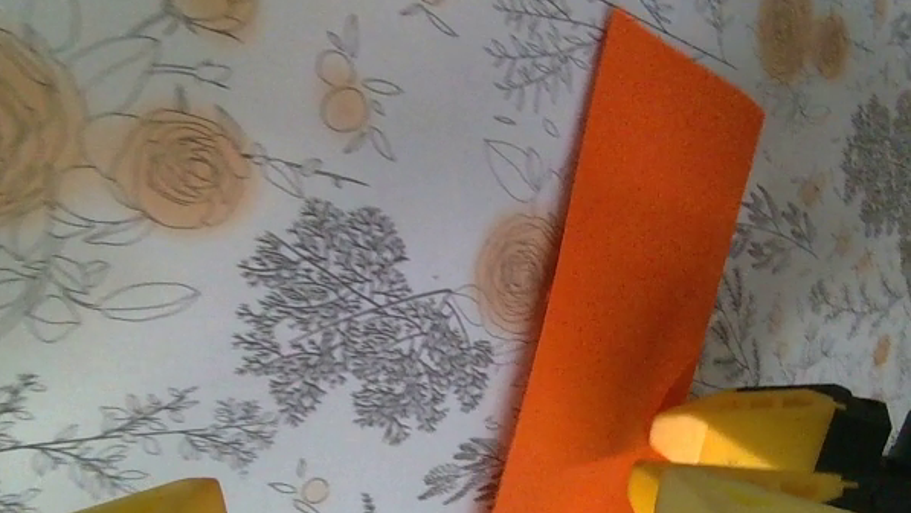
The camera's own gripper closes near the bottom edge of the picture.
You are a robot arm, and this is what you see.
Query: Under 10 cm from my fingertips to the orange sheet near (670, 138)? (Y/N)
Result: N
